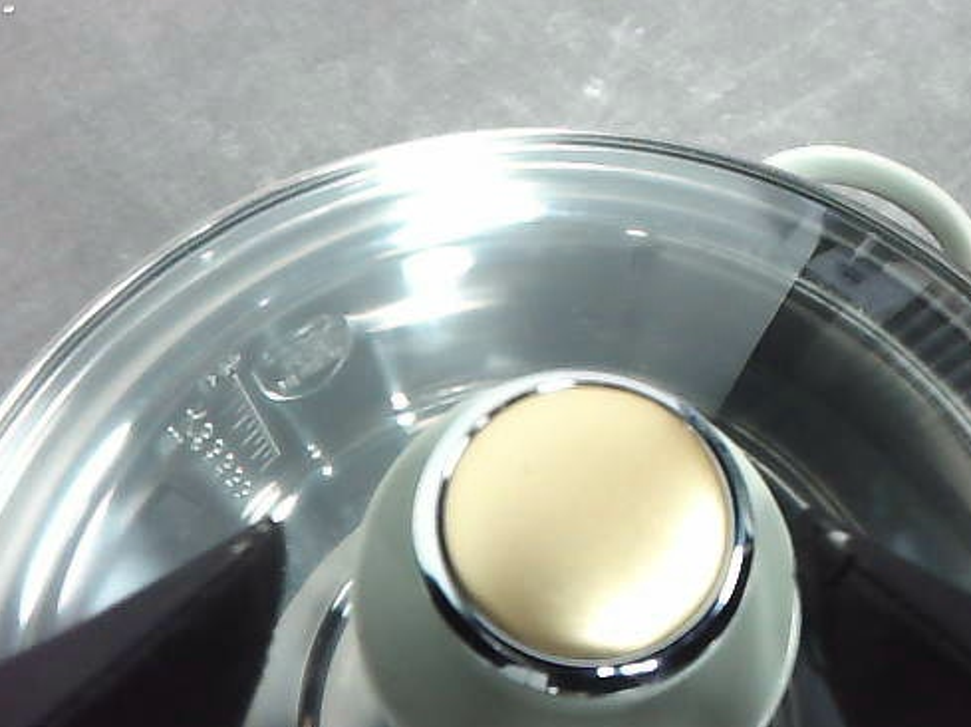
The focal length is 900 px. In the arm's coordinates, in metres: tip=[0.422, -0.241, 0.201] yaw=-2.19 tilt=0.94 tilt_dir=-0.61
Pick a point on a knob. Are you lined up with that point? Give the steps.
Knob: pixel (584, 577)
Going straight down, the gripper lands at: (538, 542)
Offset right in the image ~ 0.007 m
Offset up in the image ~ -0.008 m
Image right, in the arm's axes = (cos(yaw), sin(yaw)) = (cos(-2.19), sin(-2.19)) = (-0.580, -0.814)
Image up, in the arm's axes = (-sin(yaw), cos(yaw)) = (0.814, -0.580)
Move = offset right * image right + offset up * image up = 0.007 * (-0.580, -0.814) + (-0.008) * (0.814, -0.580) = (-0.011, -0.001) m
New position = tip + move = (0.422, -0.241) + (-0.011, -0.001) = (0.411, -0.242) m
Distance to move = sqrt((-0.011)**2 + (-0.001)**2) = 0.011 m
Lined up (within 0.02 m)? 0.011 < 0.02, so yes
